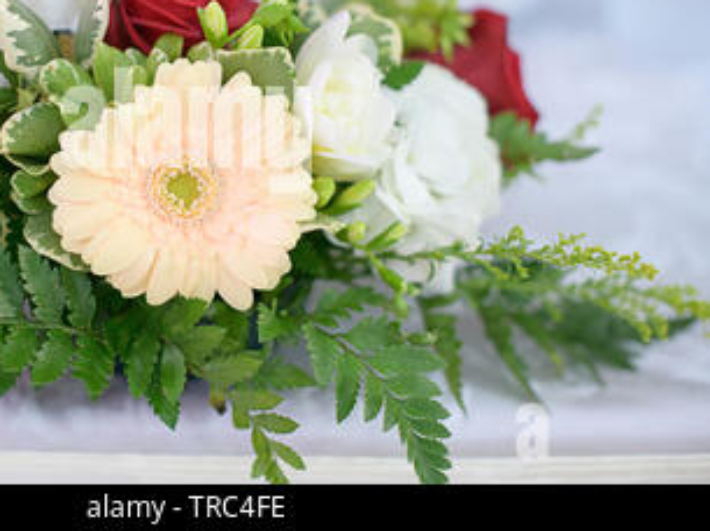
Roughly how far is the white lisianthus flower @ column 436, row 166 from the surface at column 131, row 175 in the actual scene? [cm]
11.0 centimetres
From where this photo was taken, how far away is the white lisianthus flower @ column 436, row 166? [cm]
53.0 centimetres
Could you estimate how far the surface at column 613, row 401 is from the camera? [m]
0.565 metres
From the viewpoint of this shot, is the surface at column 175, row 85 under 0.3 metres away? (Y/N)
N
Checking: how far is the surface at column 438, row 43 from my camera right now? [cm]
59.9 centimetres
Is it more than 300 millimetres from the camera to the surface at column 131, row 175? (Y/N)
Y
